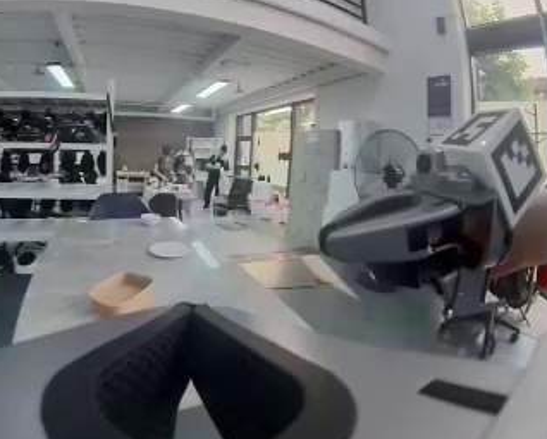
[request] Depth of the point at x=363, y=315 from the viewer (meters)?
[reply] 2.06
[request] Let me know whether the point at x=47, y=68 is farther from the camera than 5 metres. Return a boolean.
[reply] False
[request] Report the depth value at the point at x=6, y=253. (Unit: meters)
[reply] 1.55
